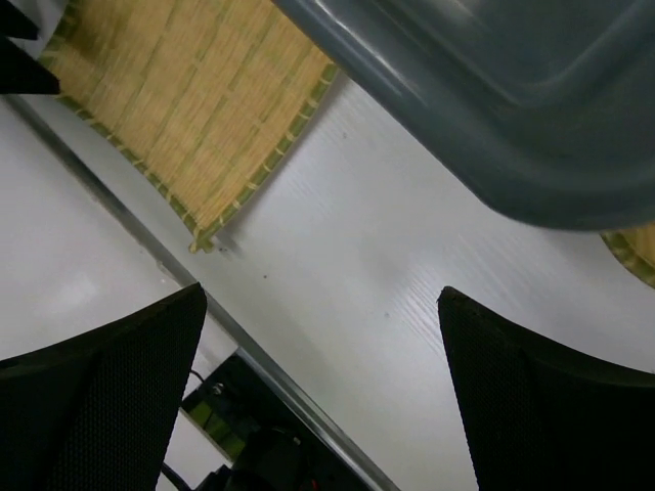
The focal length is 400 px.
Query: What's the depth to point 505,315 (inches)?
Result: 11.3 inches
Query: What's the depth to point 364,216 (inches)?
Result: 11.7 inches
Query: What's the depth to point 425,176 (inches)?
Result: 10.8 inches
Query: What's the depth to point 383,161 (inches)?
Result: 11.0 inches
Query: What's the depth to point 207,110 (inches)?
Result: 12.2 inches
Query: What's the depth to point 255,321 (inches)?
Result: 14.4 inches
